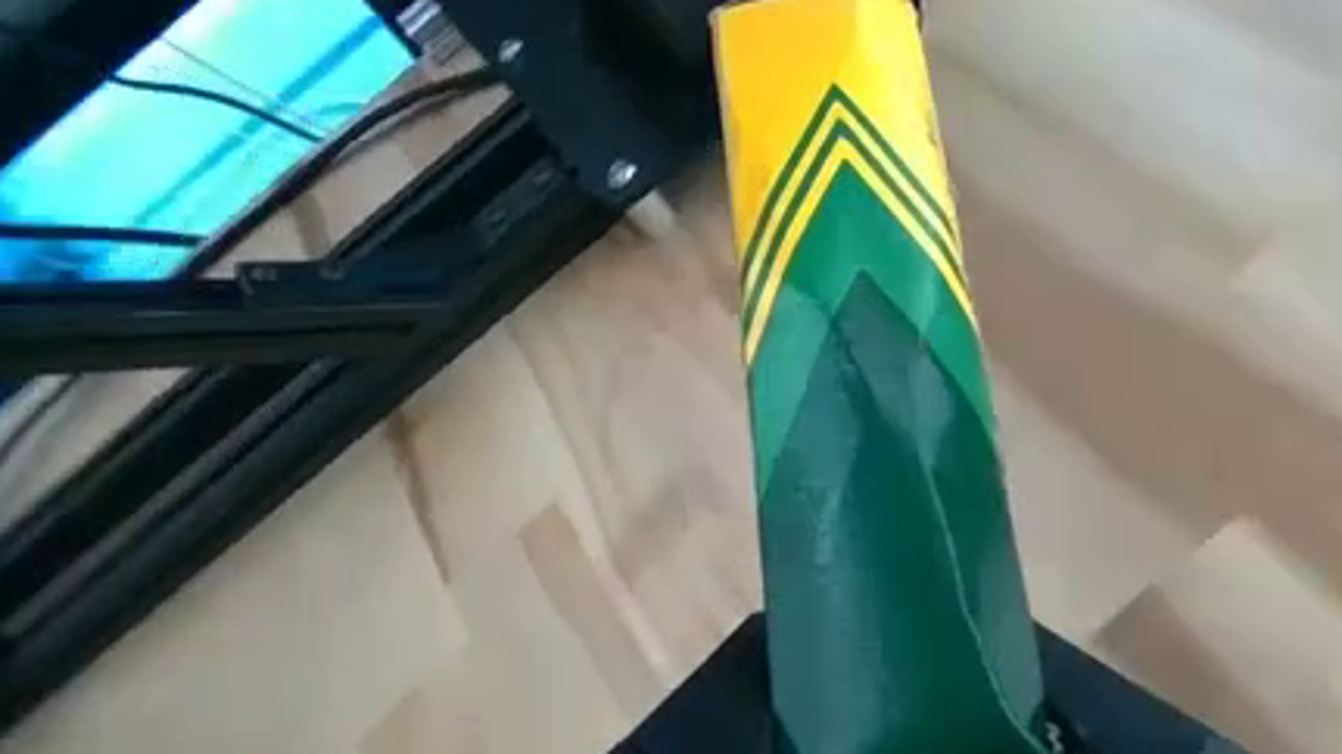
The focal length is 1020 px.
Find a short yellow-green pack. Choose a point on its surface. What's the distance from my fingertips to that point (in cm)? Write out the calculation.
Where the fingertips would meet: pixel (898, 655), depth ≈ 10.9 cm
Short yellow-green pack: pixel (854, 353), depth ≈ 8.8 cm
Forward = object depth - fingertip depth = 8.8 - 10.9 = -2.1 cm
Right of the fingertips ≈ -0.6 cm
Down from the fingertips ≈ -3.0 cm
Total distance = √(forward² + right² + down²) = √((-2.1)² + (-0.6)² + (-3.0)²) = 3.7 cm
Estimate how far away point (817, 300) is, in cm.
9.2
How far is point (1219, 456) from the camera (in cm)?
23.1
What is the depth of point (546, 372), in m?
0.33
